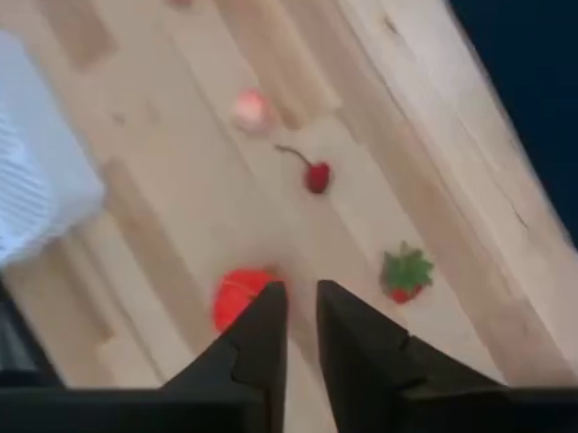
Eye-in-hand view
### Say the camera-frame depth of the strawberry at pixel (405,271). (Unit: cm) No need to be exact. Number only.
33

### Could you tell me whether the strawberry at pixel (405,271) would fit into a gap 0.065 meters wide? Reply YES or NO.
YES.

